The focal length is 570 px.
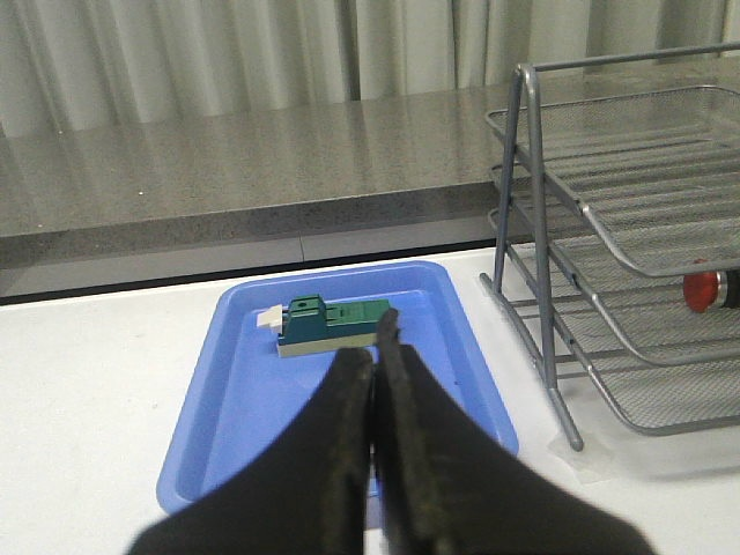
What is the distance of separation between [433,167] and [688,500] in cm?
50.7

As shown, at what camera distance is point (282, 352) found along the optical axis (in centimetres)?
57.2

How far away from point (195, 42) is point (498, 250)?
91.1cm

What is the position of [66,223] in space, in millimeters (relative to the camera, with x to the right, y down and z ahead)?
(-388, -36, 728)

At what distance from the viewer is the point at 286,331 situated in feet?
1.846

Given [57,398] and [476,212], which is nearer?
[57,398]

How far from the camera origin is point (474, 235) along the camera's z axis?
2.461 feet

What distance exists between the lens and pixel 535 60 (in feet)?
4.360

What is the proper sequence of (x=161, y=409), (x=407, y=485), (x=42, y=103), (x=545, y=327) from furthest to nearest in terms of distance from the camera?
1. (x=42, y=103)
2. (x=161, y=409)
3. (x=545, y=327)
4. (x=407, y=485)

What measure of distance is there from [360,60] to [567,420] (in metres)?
0.988

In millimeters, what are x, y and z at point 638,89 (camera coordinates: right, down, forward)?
(508, -308, 1085)

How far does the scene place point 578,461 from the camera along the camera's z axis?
1.408ft

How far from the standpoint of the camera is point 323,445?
0.080 m

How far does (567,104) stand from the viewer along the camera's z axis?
2.084 feet

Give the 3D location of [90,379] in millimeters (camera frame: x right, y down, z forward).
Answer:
(-287, 131, 584)

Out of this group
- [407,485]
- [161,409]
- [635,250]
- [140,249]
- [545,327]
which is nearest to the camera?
[407,485]

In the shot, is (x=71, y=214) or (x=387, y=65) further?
(x=387, y=65)

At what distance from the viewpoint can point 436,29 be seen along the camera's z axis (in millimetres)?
1224

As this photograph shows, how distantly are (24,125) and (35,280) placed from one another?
26.81 inches

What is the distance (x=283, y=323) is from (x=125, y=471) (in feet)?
0.610

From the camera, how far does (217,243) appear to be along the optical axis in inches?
28.85

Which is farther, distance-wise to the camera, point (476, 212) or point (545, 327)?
point (476, 212)

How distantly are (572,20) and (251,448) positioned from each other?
115.7cm
